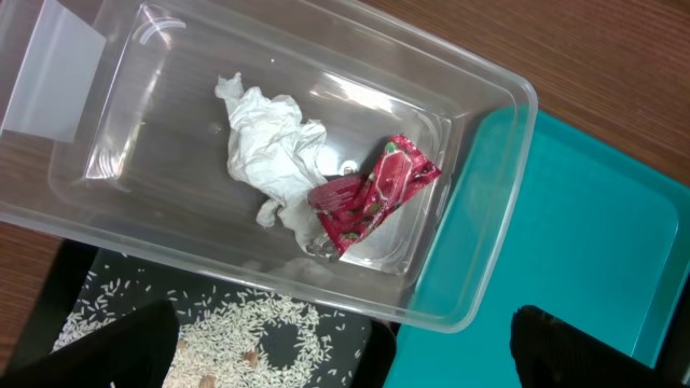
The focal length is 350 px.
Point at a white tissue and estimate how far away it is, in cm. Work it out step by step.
Pixel: (274, 144)
Opposite edges: (228, 170), (317, 155)
Size in the image = sqrt((317 - 228)^2 + (170 - 155)^2) = 90 px
True size ≈ 7.1 cm
Distance = focal length * true size / size in the image = 350 * 7.1 / 90 = 27.6 cm
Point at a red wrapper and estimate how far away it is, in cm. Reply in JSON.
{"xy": [356, 201], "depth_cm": 28.8}
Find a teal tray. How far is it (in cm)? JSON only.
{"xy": [595, 258], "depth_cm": 38.5}
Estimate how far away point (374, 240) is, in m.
0.330
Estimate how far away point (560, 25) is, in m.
0.367
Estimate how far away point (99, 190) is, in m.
0.280
